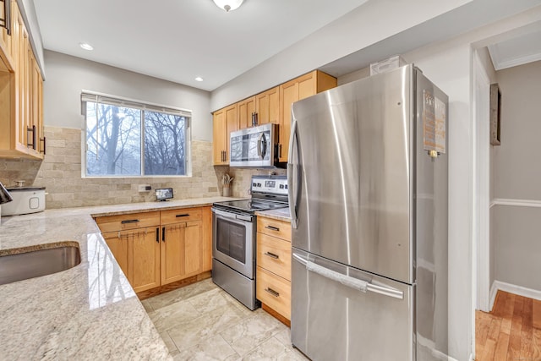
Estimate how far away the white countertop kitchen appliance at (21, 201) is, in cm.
209.6
